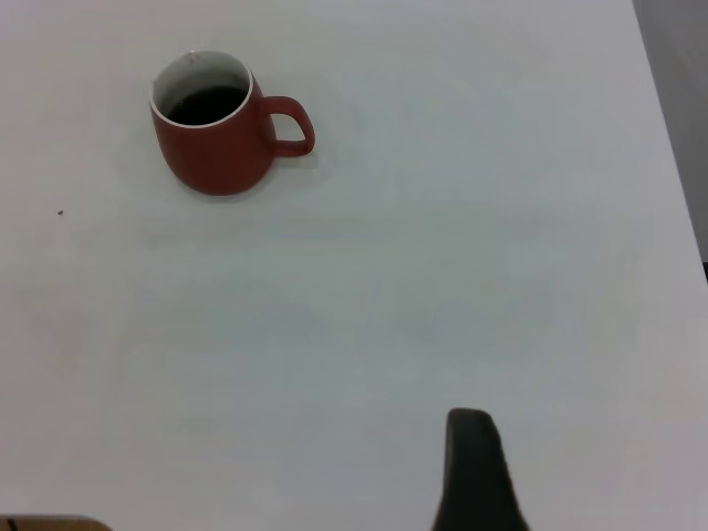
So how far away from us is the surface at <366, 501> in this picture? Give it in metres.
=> The depth is 0.466 metres.
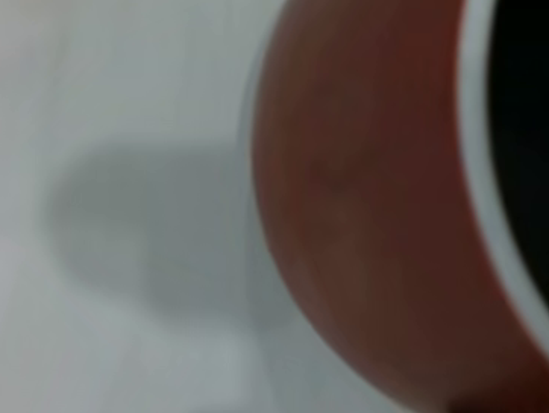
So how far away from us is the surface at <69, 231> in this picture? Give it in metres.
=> The depth is 0.184 metres.
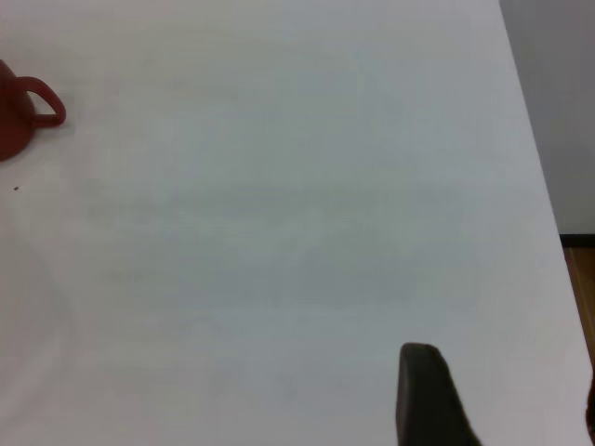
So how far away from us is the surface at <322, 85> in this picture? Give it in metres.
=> The depth is 0.647 metres.
